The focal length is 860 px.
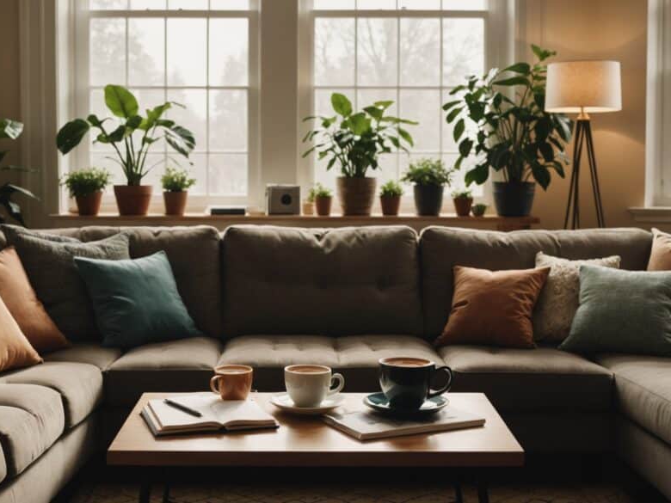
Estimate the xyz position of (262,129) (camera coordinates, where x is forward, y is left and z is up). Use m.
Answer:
(4.84, 0.41, 0.69)

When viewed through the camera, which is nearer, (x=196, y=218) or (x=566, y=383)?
(x=566, y=383)

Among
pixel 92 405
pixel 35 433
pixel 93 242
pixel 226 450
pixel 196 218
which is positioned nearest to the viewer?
pixel 226 450

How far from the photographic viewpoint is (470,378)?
9.86 ft

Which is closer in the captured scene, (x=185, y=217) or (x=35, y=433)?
(x=35, y=433)

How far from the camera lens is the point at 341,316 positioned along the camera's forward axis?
357 centimetres

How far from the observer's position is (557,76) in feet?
14.3

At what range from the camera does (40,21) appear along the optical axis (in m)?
4.68

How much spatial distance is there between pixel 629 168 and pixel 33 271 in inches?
128

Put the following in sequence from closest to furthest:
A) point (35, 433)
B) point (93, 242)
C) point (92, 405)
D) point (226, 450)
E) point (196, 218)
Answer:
1. point (226, 450)
2. point (35, 433)
3. point (92, 405)
4. point (93, 242)
5. point (196, 218)

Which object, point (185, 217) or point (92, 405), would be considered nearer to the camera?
point (92, 405)

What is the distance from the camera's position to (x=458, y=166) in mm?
4751

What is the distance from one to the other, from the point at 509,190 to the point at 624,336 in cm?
160

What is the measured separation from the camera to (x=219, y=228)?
4.70 meters

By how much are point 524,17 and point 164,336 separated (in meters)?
2.79

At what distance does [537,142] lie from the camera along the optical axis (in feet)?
15.2

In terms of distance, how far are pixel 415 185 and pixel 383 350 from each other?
1.66 meters

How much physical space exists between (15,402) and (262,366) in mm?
916

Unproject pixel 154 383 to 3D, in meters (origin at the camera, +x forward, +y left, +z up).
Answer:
(2.95, 0.63, -0.46)

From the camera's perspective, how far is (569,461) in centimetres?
332

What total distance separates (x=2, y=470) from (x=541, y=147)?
3361 millimetres

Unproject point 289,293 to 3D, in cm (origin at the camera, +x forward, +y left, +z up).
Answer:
(359, 19, -18)

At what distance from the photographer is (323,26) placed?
4.99 meters
